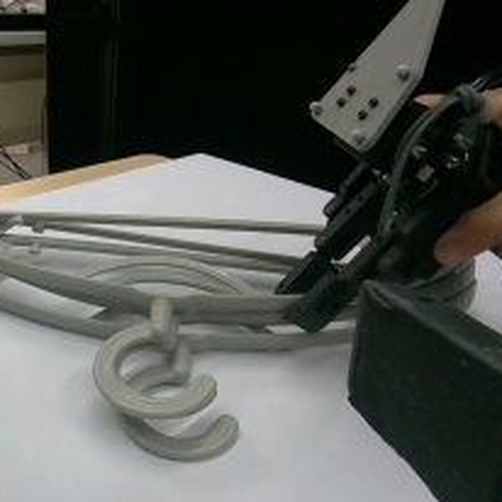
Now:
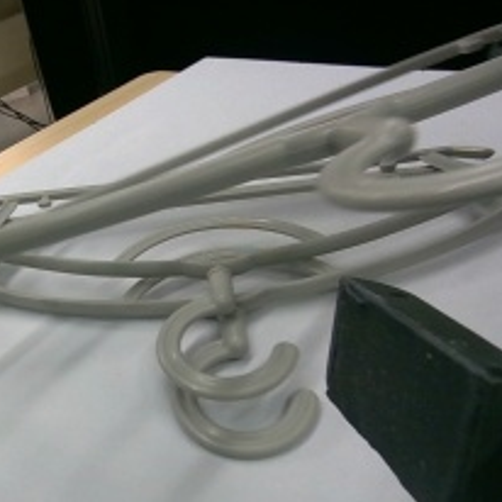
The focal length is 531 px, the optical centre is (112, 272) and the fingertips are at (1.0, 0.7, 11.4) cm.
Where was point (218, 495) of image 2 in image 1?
[155, 489]
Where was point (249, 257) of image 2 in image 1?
[192, 295]
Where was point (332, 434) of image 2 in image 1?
[248, 454]
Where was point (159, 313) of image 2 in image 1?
[107, 332]
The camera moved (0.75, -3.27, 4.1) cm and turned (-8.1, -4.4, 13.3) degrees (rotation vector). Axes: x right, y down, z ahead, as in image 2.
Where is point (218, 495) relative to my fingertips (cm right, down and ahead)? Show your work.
Same point in image 1: (155, 489)
Lens distortion: small
Corrected for the turn = (155, 489) rotated by (8.1, 4.4, -13.3) degrees = (232, 389)
Parallax in y = 389 − 495 = -106 px
Pixels from centre = 389 − 272 = 117 px
Depth = (focal length × move down − pixels from centre × move ahead) ÷ parallax = (531 × (-3.27) − 117 × 4.1) ÷ (-106) = (-1736.37 − 479.7) ÷ (-106) = -2216.07 ÷ (-106) = 20.9 cm
Right of the camera = (x − centre x) × depth ÷ focal length = (218 − 112) × 20.9 ÷ 531 = 4.2 cm
Down from the camera = (y − centre y) × depth ÷ focal length = (495 − 272) × 20.9 ÷ 531 = 8.8 cm
From the fingertips = (right, down, depth) − fingertips = (4.2, 8.8, 20.9) − (1.0, 0.7, 11.4) = (3.2, 8.1, 9.5) cm
Would the fingertips close on that exact spot? no
